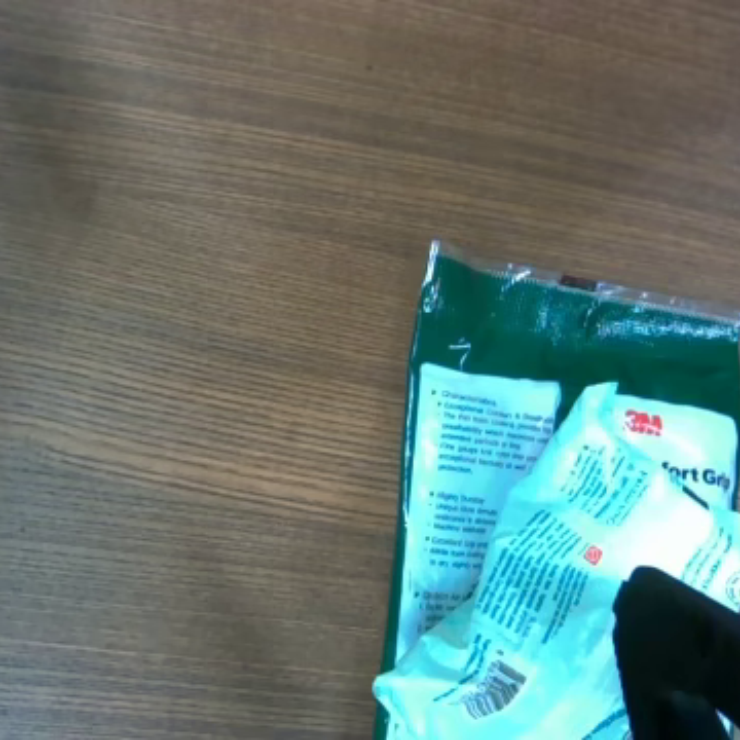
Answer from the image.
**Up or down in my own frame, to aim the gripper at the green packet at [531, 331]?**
down

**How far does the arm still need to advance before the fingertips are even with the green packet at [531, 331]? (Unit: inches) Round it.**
6 in

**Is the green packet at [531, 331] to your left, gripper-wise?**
no

